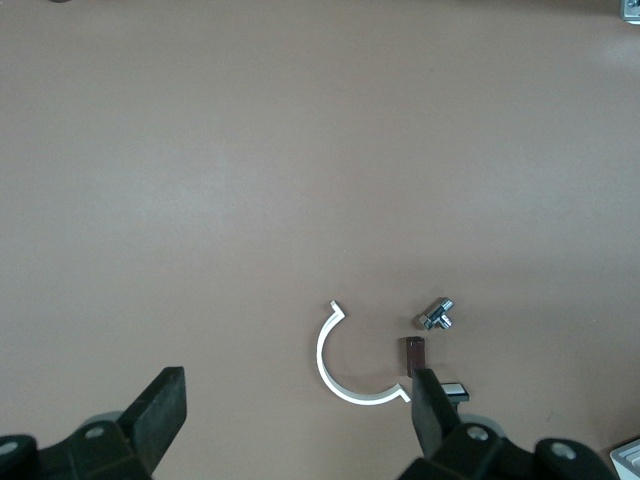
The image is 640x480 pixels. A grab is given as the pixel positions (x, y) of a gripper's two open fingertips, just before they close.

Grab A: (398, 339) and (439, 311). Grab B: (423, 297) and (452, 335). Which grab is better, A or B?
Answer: B

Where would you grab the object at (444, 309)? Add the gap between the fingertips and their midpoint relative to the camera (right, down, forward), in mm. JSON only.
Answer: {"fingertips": [[428, 302], [449, 330]], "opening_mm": 58, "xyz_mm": [187, 117, 627]}

